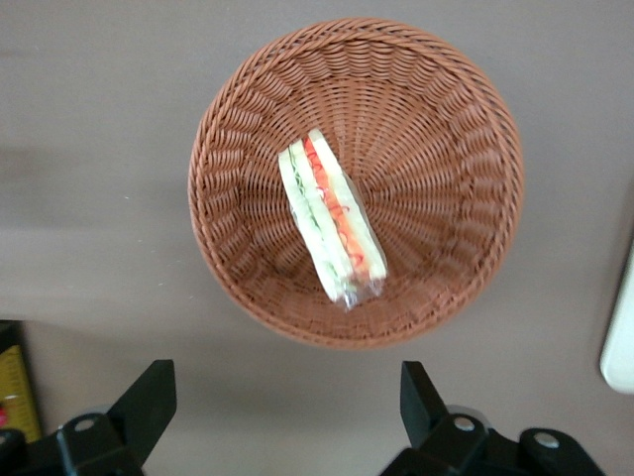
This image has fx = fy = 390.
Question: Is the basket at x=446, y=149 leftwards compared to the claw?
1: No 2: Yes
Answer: 1: No

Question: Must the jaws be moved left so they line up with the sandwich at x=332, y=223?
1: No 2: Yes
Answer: 1: No

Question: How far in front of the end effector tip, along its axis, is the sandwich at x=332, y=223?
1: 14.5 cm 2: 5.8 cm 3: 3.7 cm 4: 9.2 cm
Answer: 1: 14.5 cm

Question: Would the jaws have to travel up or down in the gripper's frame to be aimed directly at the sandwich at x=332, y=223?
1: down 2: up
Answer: 2: up

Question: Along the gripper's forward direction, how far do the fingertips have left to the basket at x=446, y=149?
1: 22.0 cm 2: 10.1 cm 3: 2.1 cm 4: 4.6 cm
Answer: 1: 22.0 cm

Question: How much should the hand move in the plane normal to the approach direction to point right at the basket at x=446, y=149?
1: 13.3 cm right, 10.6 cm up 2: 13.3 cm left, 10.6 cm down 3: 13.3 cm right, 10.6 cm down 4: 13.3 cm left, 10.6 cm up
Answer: 1: 13.3 cm right, 10.6 cm up

